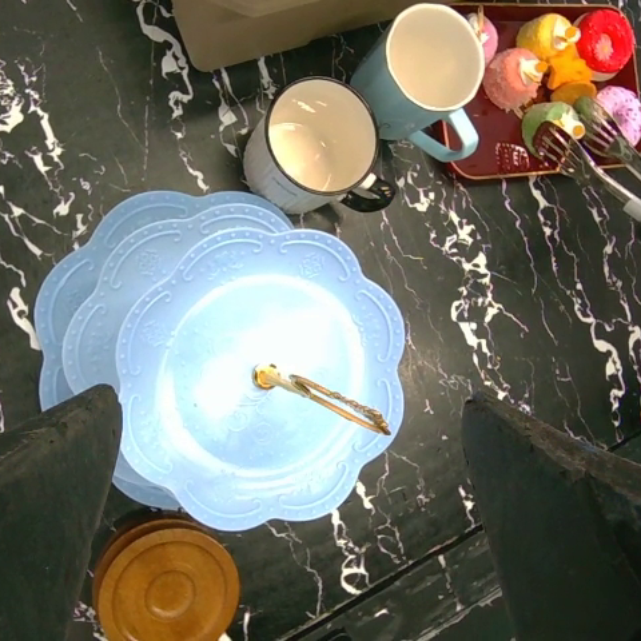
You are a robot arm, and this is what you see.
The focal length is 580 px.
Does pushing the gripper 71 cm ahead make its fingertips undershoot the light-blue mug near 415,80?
no

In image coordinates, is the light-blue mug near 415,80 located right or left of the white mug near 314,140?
right

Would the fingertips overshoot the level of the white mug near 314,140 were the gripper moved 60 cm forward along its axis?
yes

